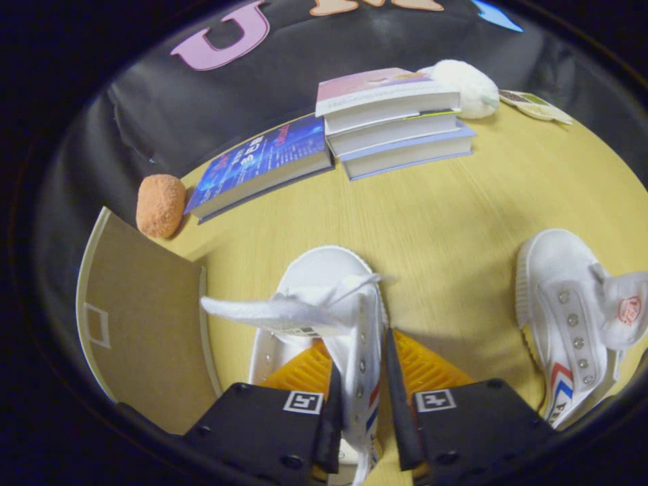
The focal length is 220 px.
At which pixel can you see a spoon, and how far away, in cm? The camera can't see the spoon from here.
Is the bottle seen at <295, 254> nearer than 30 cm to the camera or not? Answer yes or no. I don't see any bottle in this image.
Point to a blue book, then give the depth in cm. <262, 165>, 29.0 cm
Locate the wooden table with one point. <457, 223>
